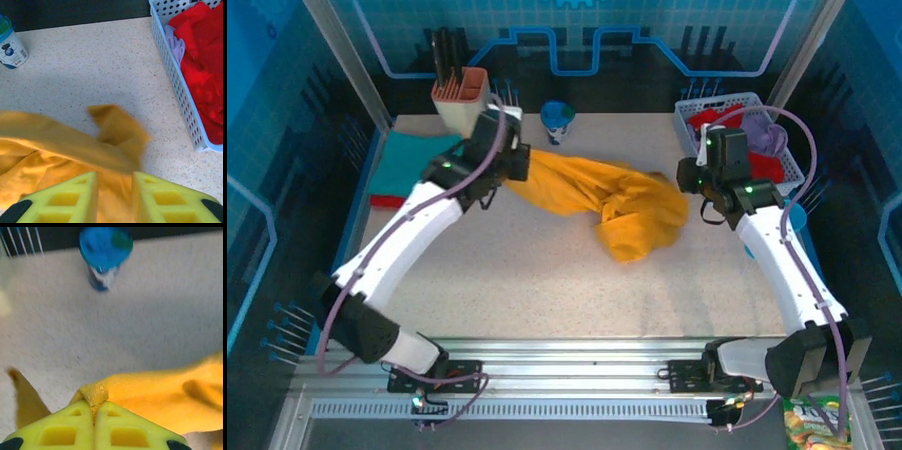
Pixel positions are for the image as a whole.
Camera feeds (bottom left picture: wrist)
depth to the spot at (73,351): 0.42 meters
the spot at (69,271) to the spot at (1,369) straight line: 0.25 meters
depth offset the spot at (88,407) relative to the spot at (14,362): -0.31 meters
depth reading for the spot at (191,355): 0.43 meters
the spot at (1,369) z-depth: 0.39 meters
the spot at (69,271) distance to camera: 0.49 meters
